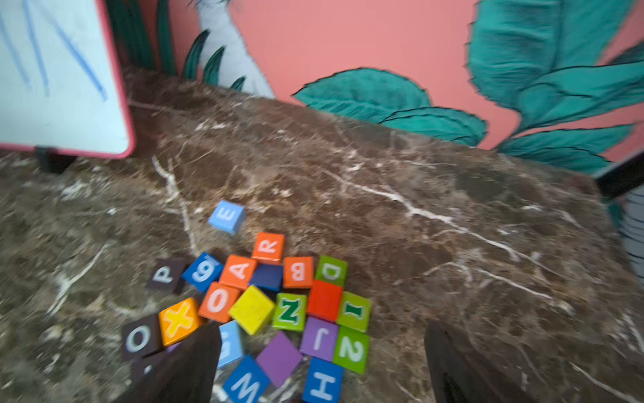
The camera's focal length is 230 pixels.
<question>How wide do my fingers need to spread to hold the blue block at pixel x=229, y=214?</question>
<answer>3.5cm</answer>
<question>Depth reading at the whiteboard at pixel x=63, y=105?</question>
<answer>26.5cm</answer>
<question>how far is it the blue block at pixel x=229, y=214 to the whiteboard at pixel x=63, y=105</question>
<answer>22.9cm</answer>
